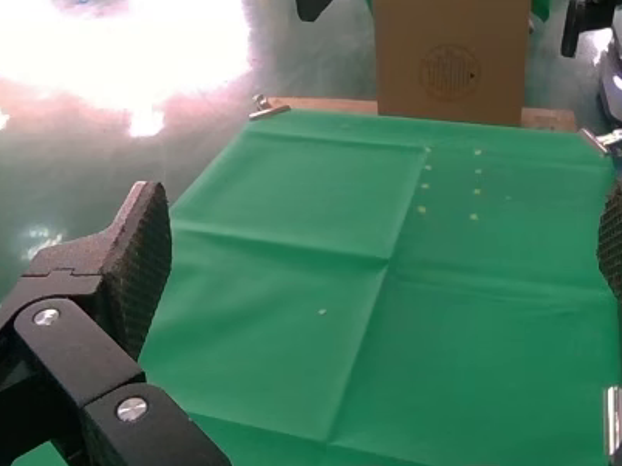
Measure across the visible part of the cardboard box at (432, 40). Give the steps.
Actual size ≈ 35.7 cm
Endpoints: (375, 36), (526, 48)
Size in pixels = √((526 − 375)² + (48 − 36)²) = 151 px
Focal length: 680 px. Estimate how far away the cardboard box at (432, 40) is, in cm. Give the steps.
Depth = focal length × actual size / size in pixels = 680 × 35.7 / 151 = 160.8 cm
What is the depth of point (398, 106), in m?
1.720
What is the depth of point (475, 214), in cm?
86.6
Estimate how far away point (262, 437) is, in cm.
60.7
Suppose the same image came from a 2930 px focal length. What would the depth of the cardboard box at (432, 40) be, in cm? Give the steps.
Depth = focal length × actual size / size in pixels = 2930 × 35.7 / 151 = 692.7 cm
